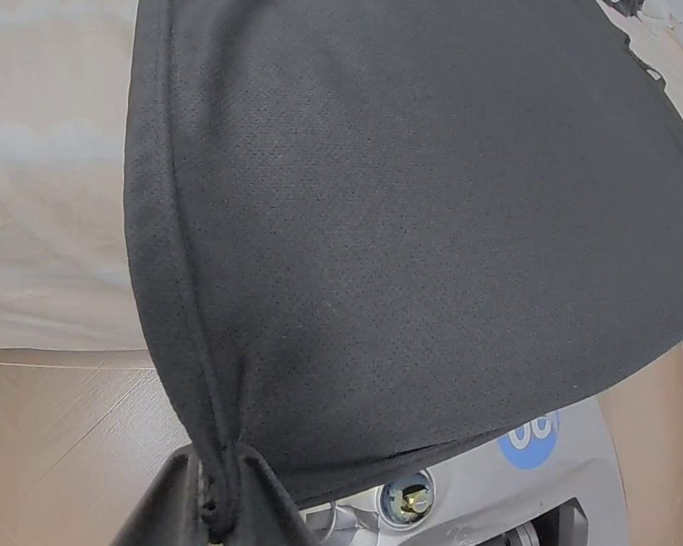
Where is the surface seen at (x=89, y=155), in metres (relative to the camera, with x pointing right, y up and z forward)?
(-0.090, 0.045, 0.106)

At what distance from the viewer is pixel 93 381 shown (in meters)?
0.416

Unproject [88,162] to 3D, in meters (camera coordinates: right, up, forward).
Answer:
(-0.091, 0.042, 0.106)

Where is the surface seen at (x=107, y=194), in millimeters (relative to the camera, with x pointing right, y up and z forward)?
(-88, 31, 115)

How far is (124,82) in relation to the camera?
0.110 meters

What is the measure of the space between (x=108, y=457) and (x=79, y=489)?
68mm

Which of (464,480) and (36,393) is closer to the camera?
(464,480)

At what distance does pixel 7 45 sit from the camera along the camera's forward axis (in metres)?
0.090

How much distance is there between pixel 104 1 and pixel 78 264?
13.0 cm

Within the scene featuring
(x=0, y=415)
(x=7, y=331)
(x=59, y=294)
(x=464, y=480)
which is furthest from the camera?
(x=0, y=415)

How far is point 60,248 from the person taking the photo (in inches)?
4.91

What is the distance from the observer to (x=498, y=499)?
0.300 metres

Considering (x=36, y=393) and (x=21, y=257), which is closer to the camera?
(x=21, y=257)

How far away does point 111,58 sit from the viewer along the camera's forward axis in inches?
4.30

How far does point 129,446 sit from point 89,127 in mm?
484

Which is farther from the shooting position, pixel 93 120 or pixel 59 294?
pixel 59 294

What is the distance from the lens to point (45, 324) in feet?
0.606

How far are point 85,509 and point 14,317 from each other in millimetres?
403

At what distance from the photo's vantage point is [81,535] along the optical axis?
0.362 m

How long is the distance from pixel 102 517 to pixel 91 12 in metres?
0.591

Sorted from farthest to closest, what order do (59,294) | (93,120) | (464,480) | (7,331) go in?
(464,480) → (7,331) → (59,294) → (93,120)

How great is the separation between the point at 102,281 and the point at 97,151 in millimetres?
79

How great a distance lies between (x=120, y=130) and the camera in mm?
110
